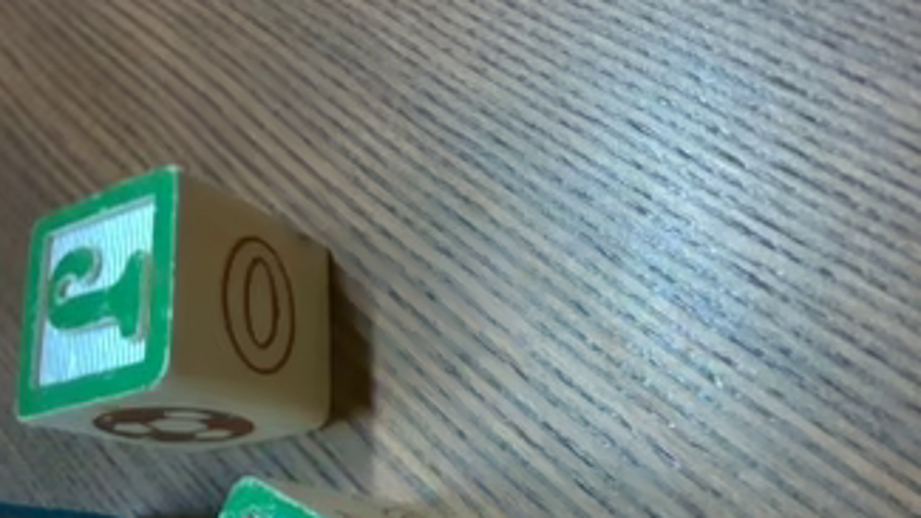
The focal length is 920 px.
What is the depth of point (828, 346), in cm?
10.1
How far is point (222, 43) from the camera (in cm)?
16.4
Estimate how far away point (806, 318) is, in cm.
10.3
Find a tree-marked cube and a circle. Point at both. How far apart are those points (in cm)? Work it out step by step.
Tree-marked cube: pixel (174, 326), depth ≈ 11.1 cm
Circle: pixel (256, 281), depth ≈ 12.4 cm
Difference in the image plane ≈ 0.9 cm
Depth difference = 12.4 - 11.1 = 1.3 cm
Straight-line distance = √(difference in the image plane² + depth difference²) = √(0.9² + 1.3²) = 1.6 cm
